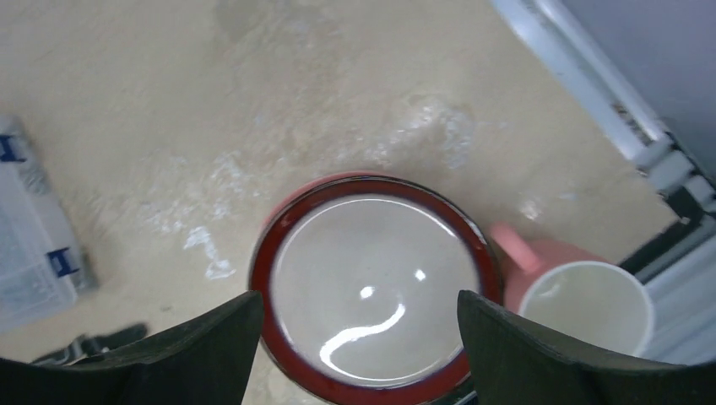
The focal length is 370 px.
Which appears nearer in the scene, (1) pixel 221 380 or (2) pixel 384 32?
(1) pixel 221 380

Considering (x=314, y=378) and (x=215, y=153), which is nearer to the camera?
(x=314, y=378)

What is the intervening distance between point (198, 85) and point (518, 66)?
294 millimetres

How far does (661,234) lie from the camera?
1.060 ft

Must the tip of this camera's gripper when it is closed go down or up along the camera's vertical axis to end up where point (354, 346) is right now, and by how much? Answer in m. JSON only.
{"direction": "down", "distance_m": 0.084}

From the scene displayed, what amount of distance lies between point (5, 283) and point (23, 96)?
0.638 ft

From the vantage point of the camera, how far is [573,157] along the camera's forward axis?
12.62 inches

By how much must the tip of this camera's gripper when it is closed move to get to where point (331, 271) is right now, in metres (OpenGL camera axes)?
(-0.025, -0.017, -0.160)

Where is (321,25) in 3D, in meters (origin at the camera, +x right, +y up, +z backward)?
(-0.039, 0.163, -0.328)

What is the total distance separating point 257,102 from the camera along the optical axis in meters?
0.34

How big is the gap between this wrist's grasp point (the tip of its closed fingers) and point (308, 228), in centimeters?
16.0

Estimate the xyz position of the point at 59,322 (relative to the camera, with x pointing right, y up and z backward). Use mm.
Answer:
(-339, -129, -402)

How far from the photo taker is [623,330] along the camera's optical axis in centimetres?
23.9

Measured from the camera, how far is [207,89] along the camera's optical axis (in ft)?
1.14

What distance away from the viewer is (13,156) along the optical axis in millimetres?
343

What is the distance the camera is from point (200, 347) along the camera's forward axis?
0.284ft

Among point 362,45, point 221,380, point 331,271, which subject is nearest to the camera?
point 221,380

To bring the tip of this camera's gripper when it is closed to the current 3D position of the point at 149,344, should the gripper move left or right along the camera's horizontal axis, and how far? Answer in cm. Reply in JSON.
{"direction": "left", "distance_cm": 4.9}

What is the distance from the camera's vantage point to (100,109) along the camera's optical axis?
362mm

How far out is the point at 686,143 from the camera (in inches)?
12.85

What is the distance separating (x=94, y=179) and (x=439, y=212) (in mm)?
349

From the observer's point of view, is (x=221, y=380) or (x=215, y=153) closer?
(x=221, y=380)

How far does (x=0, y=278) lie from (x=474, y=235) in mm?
481

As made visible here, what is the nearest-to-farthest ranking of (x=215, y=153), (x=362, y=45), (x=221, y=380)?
(x=221, y=380), (x=362, y=45), (x=215, y=153)

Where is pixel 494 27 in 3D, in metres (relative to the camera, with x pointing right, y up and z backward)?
(0.112, 0.155, -0.313)

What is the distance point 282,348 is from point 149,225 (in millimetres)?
191

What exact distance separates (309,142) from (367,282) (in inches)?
5.53
